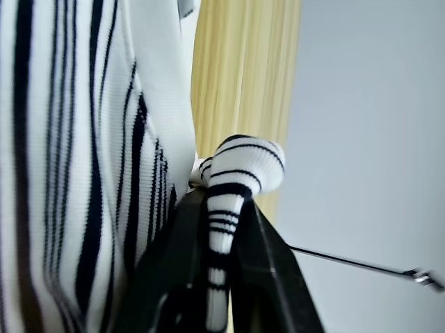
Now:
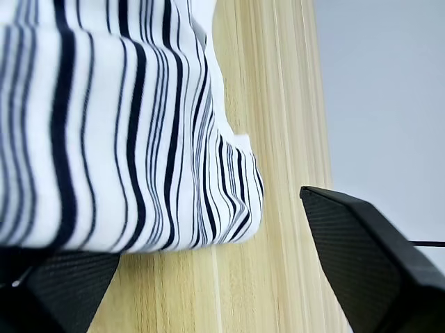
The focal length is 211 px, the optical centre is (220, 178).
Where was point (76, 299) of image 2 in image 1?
on the gripper
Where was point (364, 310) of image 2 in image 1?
on the gripper
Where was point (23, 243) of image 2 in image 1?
moved
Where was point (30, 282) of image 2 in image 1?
on the gripper
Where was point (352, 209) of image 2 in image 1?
on the gripper
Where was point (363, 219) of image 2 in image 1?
on the gripper
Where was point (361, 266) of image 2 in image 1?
on the gripper
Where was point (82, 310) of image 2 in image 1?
on the gripper
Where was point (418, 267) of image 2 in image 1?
on the gripper
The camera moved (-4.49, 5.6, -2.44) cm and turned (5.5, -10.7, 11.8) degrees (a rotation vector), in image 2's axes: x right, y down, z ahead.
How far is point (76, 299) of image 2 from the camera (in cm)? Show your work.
In image 1: it moves with the camera, so can't triangulate
Estimated depth ≈ 6.1 cm
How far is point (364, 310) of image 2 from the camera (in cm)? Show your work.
In image 1: it moves with the camera, so can't triangulate
Estimated depth ≈ 6.0 cm
